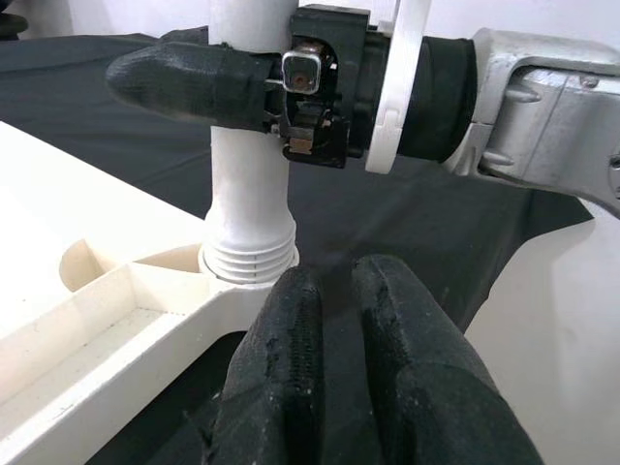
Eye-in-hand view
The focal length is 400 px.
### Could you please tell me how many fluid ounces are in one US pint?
16 US fluid ounces

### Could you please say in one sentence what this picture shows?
A robotic gripper with dark fingers is at a white pipe standing at the corner of a white frame, with black cloth behind it and another pair of dark gripper fingers in the foreground.

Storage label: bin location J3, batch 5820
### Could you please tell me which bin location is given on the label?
Bin J3

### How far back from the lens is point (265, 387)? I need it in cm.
6.0 cm

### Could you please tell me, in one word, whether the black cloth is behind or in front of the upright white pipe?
Behind

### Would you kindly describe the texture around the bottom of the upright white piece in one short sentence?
It has horizontal ridges running around it.

